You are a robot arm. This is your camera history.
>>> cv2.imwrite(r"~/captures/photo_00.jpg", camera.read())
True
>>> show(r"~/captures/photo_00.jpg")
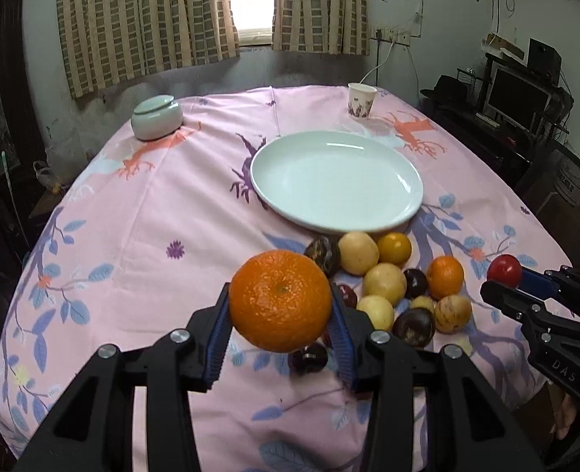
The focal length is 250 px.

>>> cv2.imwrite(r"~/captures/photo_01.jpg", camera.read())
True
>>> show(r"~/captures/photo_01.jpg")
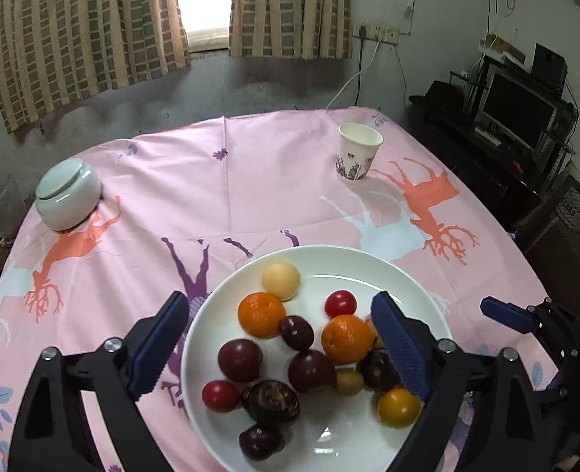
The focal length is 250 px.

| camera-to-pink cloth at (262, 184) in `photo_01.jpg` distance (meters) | 0.391 |
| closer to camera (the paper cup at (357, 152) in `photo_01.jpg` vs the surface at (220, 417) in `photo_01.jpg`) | surface at (220, 417) in `photo_01.jpg` |
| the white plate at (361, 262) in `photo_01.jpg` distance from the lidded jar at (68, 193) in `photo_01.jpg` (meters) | 0.439 |
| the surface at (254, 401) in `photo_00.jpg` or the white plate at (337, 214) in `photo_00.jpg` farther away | white plate at (337, 214) in `photo_00.jpg` |
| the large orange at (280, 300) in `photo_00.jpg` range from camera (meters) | 0.092 |
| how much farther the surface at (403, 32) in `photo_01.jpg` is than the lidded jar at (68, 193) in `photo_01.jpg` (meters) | 0.525 |
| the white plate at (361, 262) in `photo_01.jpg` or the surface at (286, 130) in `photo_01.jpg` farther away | surface at (286, 130) in `photo_01.jpg` |
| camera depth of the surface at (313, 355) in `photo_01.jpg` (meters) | 0.191 |
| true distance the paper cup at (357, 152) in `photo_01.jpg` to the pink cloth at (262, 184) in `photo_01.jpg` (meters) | 0.155 |
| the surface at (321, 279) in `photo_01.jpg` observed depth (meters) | 0.270 |
